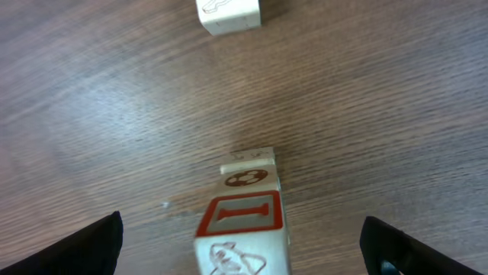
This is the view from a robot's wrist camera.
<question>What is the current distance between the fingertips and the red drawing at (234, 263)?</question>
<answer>18 millimetres</answer>
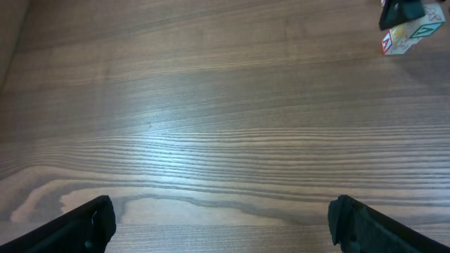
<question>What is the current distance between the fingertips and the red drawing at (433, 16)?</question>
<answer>391 millimetres</answer>
